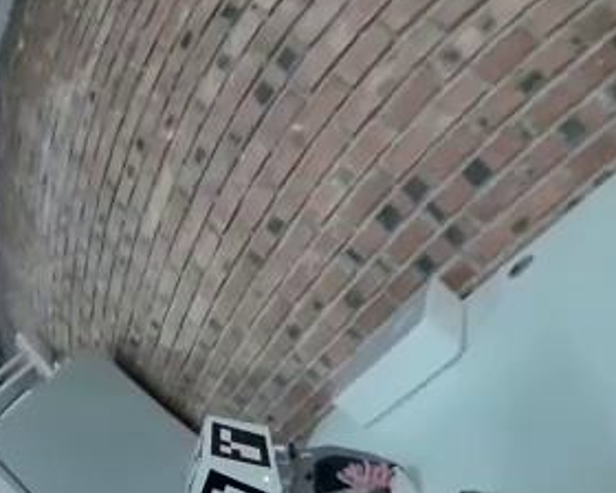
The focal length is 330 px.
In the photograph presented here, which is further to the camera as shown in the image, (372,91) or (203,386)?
(203,386)

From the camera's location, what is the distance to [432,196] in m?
0.599

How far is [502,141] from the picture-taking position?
1.695ft

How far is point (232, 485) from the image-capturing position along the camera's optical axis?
0.220 metres

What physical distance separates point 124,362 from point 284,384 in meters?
0.708

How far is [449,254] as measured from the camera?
610mm

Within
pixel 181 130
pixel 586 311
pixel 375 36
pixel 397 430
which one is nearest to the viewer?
pixel 586 311

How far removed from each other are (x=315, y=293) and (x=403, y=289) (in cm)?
20.7

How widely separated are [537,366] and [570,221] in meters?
0.331

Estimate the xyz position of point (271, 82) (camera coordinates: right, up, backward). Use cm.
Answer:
(-8.3, 32.0, -67.9)

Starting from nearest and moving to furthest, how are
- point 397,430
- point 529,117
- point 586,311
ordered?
point 586,311
point 397,430
point 529,117

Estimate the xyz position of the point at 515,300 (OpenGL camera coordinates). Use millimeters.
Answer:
(299, -70, -415)

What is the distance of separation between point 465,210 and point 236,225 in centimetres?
50.4

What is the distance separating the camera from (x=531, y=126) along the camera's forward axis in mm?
486

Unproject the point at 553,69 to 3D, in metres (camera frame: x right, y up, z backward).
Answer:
(0.373, 0.327, -0.446)

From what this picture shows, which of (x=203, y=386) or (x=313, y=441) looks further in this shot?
(x=203, y=386)

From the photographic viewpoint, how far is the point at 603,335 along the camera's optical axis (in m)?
0.209

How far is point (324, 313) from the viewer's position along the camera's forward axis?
2.553 feet

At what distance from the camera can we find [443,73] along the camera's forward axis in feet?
1.754

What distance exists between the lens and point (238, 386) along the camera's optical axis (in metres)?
0.994

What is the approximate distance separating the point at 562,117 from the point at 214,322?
3.078ft

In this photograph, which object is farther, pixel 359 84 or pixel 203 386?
pixel 203 386

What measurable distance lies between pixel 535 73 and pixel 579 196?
23.2 cm
